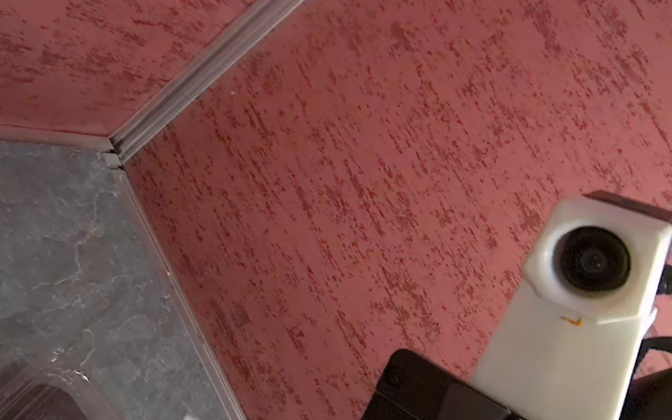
Which of these two is further from the camera: pixel (x=527, y=17), pixel (x=30, y=23)?
[a] pixel (x=527, y=17)
[b] pixel (x=30, y=23)
=> [a] pixel (x=527, y=17)
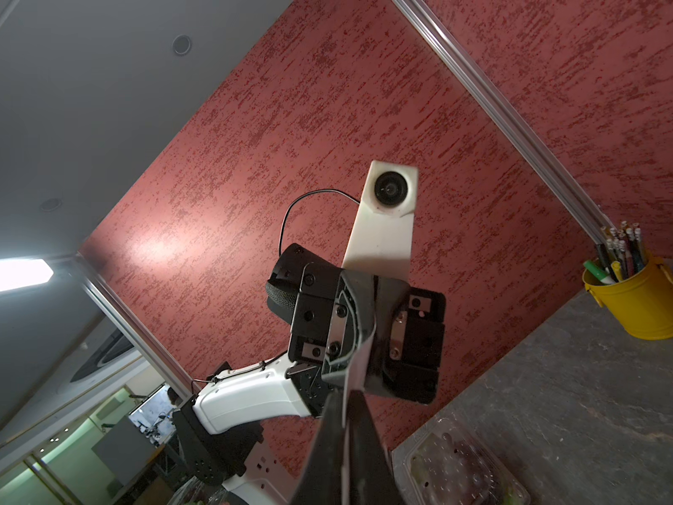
Which of these two is further from the camera: pixel (x=157, y=276), pixel (x=461, y=100)?
[a] pixel (x=461, y=100)
[b] pixel (x=157, y=276)
=> [b] pixel (x=157, y=276)
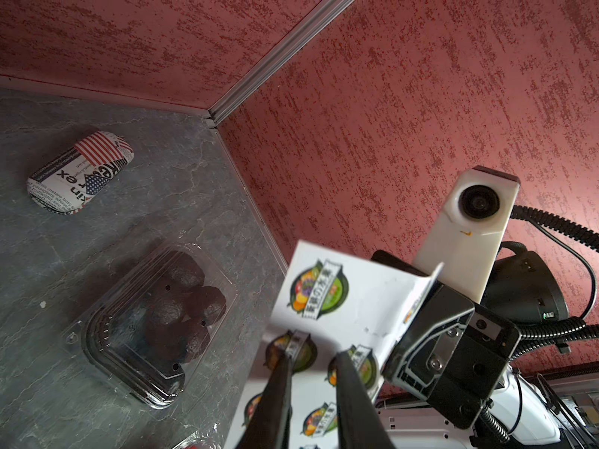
Which of these two is further from the camera: pixel (x=225, y=362), pixel (x=309, y=302)?
[a] pixel (x=225, y=362)
[b] pixel (x=309, y=302)
=> [a] pixel (x=225, y=362)
